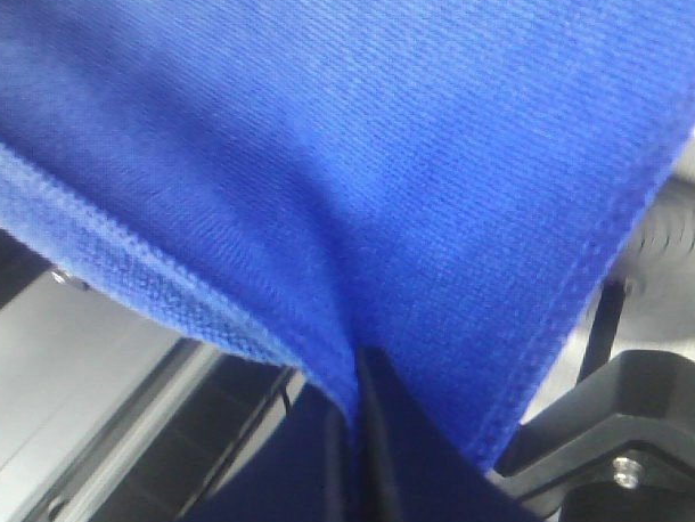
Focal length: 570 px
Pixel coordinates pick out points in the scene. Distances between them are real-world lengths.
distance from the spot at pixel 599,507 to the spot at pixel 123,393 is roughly 12.8 inches
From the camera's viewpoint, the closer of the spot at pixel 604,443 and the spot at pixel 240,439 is the spot at pixel 604,443.
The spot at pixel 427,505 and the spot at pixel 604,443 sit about 6.2 inches from each other.
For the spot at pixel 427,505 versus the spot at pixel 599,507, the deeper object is the spot at pixel 599,507.
